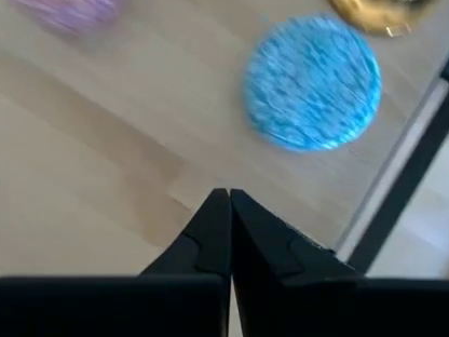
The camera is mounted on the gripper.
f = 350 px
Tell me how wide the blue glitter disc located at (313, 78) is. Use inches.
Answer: 2.5
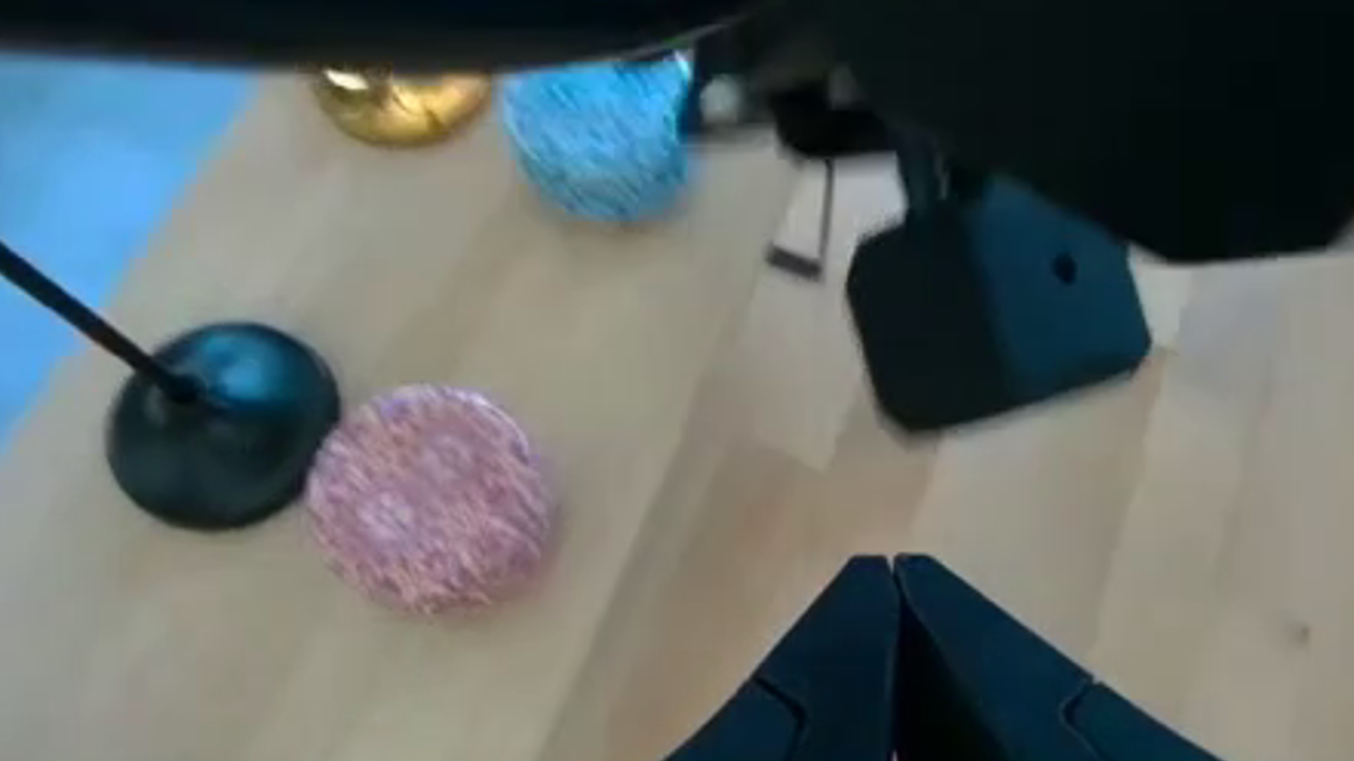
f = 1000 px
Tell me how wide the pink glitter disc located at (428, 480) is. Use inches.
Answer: 2.4
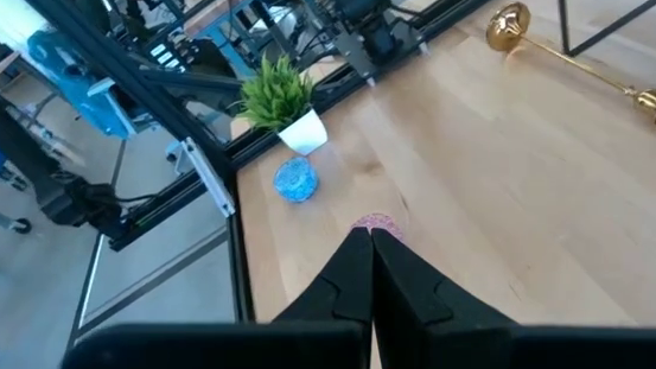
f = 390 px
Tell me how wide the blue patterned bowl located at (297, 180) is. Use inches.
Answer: 2.3
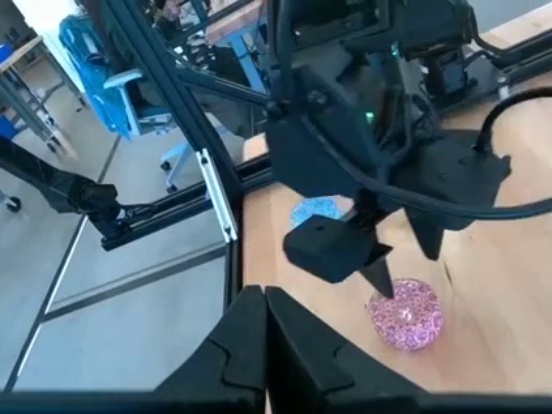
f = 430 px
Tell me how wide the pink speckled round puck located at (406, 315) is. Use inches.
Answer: 2.3
